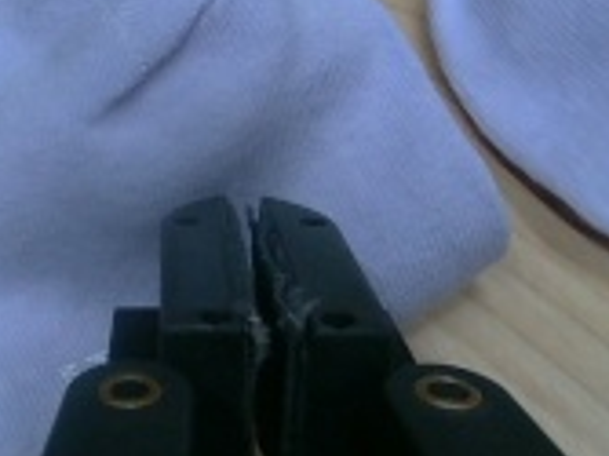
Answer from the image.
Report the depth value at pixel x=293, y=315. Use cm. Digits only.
7.7
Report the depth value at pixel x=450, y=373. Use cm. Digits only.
7.3
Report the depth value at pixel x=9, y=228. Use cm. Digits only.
10.5
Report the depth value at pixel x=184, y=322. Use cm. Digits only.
7.3
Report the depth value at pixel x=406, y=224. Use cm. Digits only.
9.8
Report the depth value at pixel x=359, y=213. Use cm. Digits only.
9.8
